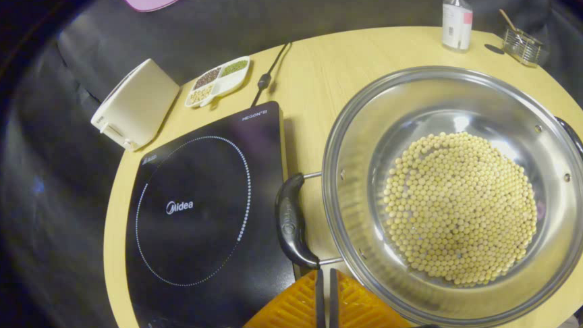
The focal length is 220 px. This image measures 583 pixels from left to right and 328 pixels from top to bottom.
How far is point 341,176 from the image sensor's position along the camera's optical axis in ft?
0.574

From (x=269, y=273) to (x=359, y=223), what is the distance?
90 mm

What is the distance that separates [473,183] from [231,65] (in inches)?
22.31

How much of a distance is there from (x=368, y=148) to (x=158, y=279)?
0.943 feet

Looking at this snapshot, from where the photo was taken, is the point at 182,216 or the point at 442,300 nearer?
the point at 442,300

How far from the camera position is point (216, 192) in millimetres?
218

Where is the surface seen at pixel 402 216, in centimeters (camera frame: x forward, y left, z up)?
(18.2, -10.6, -5.7)

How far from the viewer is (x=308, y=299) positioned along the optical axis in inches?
3.79

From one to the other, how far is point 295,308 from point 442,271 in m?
0.147

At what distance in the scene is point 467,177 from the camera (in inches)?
6.85

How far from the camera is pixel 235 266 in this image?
0.551ft

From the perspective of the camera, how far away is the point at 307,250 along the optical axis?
0.529 ft

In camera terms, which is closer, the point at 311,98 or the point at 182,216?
the point at 182,216

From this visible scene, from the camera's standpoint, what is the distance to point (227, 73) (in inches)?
18.32

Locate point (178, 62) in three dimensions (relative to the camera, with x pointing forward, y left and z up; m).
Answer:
(0.430, 0.290, 0.289)

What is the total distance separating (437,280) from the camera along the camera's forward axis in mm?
134

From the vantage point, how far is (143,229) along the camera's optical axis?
0.232 metres

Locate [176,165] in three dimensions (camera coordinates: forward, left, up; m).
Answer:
(0.267, 0.158, 0.002)

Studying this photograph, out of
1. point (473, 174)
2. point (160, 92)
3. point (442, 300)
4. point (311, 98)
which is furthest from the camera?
point (160, 92)

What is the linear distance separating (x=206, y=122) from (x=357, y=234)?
0.364m

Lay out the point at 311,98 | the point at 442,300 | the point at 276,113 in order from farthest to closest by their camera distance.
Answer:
the point at 311,98 > the point at 276,113 > the point at 442,300

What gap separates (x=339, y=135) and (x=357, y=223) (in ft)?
0.285

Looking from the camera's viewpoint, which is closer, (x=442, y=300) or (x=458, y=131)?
(x=442, y=300)
